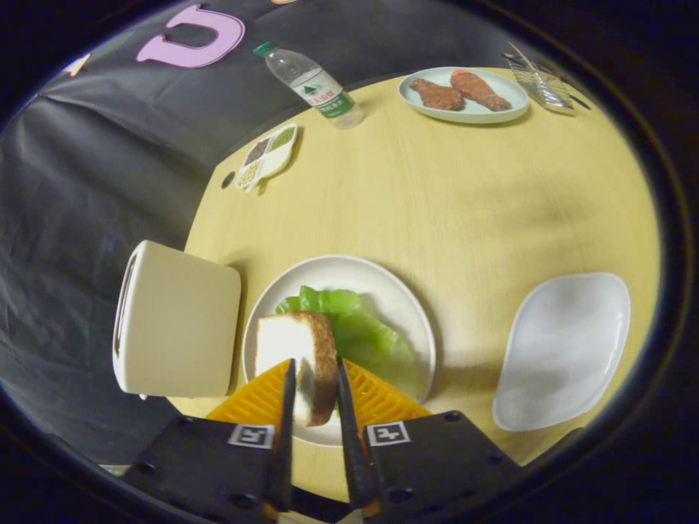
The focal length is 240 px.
> the depth at the round white plate at <387, 290>?
about 213 millimetres
> Looking at this photo, is the small divided dish at <267, 155> or the cream toaster at <176, 319> farther from where the picture was taken?
the small divided dish
> Straight-line distance, the cream toaster at <176, 319> to the small divided dish at <267, 155>?
about 394 millimetres
> How far into the scene is pixel <471, 334>, counting from the camera?
about 176 millimetres
> Looking from the camera, how much further away is pixel <318, 131> than the wooden table at <465, 197>?
about 175 millimetres
> Depth reading at pixel <216, 239>?
about 443 millimetres
> What's the camera depth reading for pixel <282, 276>?
about 262 millimetres
